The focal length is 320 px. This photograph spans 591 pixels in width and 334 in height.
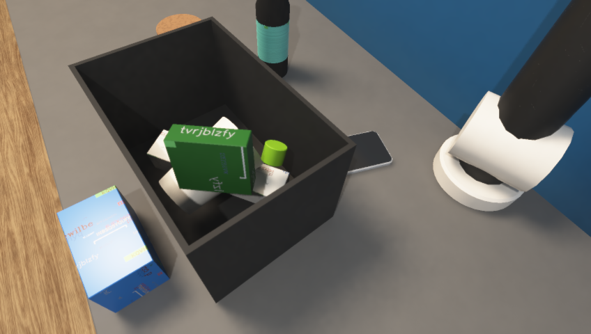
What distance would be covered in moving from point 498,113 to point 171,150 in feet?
1.351

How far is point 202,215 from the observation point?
47.0 cm

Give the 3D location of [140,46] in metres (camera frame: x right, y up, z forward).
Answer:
(-0.206, 0.160, 0.428)

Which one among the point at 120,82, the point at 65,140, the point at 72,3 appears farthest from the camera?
the point at 72,3

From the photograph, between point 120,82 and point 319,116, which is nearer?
point 319,116

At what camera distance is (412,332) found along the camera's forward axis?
1.304 ft

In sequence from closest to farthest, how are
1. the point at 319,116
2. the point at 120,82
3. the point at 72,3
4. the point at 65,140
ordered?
the point at 319,116 < the point at 120,82 < the point at 65,140 < the point at 72,3

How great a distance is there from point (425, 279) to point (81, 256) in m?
0.423

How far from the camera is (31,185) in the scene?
1219 mm

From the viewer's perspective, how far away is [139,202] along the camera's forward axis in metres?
0.480

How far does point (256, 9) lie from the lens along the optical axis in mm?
553

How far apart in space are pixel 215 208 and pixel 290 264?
5.40 inches

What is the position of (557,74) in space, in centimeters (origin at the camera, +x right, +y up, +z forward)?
(29.1, 10.3, 35.8)

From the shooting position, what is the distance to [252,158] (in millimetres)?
349

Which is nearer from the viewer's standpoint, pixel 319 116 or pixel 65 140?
pixel 319 116

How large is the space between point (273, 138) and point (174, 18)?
256mm

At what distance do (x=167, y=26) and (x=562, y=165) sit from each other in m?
0.692

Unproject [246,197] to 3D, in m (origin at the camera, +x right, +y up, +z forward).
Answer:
(-0.069, -0.043, 0.456)

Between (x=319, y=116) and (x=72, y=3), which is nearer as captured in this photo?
(x=319, y=116)

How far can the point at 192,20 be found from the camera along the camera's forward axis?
52.3 cm

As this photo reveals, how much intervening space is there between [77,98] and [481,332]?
0.742m

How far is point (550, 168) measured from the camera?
40.6cm

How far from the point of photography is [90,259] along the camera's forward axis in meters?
0.357
